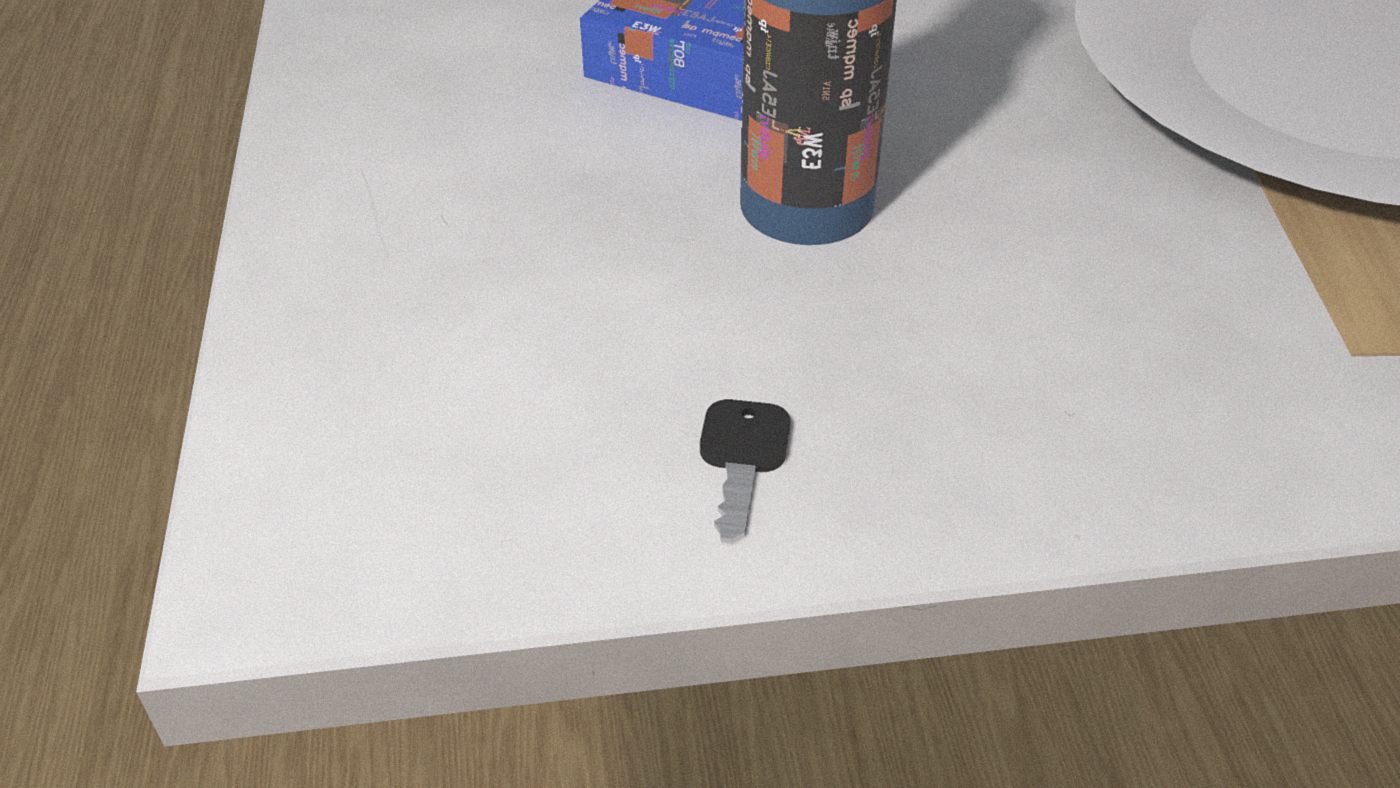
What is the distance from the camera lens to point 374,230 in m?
0.46

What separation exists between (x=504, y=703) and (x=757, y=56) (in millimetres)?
202

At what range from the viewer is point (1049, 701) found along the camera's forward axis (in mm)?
1301

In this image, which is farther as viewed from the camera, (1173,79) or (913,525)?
(1173,79)

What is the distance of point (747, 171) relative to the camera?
44.5 centimetres

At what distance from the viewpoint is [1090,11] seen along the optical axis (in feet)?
1.72

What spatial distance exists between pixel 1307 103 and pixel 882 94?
18.2cm

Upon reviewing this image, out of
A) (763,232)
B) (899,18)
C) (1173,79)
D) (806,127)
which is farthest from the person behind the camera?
(899,18)

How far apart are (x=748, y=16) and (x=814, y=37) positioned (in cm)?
2.4

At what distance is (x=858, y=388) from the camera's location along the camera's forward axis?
1.317 feet

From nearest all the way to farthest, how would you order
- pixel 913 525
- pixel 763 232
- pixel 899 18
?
pixel 913 525
pixel 763 232
pixel 899 18

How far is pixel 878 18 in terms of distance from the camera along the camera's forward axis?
39.9 cm

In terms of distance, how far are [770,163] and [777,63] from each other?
0.119 ft

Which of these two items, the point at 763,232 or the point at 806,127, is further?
the point at 763,232

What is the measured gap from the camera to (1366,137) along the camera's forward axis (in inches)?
19.03

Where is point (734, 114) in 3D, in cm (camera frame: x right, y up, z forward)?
(1.3, 10.2, 50.0)

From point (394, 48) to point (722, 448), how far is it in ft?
0.83

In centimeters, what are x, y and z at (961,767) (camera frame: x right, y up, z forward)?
(23.9, -34.2, 125.2)

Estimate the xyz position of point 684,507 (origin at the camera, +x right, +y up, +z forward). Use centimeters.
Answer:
(-0.4, -3.1, 36.9)

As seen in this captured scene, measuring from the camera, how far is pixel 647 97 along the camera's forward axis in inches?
20.20

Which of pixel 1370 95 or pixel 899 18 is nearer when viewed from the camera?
pixel 1370 95

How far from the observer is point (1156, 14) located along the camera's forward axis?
53.4 centimetres

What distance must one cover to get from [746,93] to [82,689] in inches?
44.84
